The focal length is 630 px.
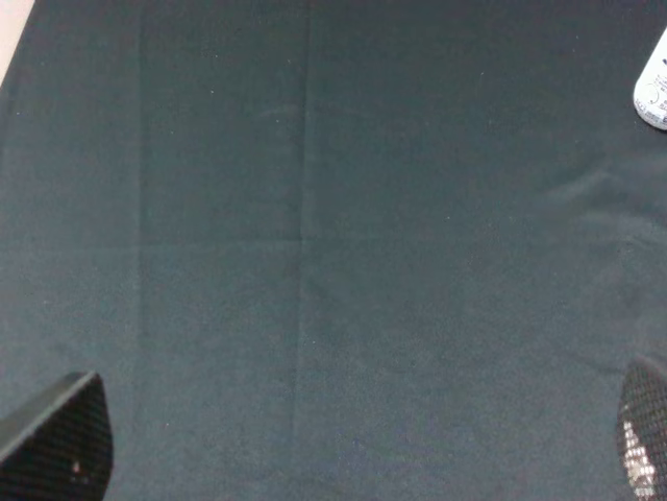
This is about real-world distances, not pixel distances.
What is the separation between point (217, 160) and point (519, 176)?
0.209 metres

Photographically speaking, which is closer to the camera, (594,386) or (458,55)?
(594,386)

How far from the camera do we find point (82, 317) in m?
0.382

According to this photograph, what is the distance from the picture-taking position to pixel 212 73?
0.487 meters

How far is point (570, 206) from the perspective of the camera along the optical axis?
1.384 ft

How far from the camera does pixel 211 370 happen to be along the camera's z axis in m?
0.364

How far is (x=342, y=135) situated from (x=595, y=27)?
0.755 feet

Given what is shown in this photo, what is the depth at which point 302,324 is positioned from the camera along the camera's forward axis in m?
0.379

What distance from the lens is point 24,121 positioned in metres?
0.462

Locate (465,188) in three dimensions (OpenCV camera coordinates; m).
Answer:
(0.090, -0.039, 0.430)

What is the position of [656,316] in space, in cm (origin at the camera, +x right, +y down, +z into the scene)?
(19.2, 4.2, 38.1)

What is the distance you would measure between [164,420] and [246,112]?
228mm

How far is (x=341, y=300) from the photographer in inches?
15.23

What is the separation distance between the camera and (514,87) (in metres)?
0.478

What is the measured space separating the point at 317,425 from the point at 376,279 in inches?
3.82

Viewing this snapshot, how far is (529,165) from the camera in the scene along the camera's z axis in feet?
1.443

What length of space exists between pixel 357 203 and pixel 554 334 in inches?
5.82

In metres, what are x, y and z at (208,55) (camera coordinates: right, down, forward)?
(-0.097, -0.148, 0.497)

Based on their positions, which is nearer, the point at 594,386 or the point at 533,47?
the point at 594,386

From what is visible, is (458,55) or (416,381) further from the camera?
(458,55)

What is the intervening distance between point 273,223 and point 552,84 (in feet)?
0.784
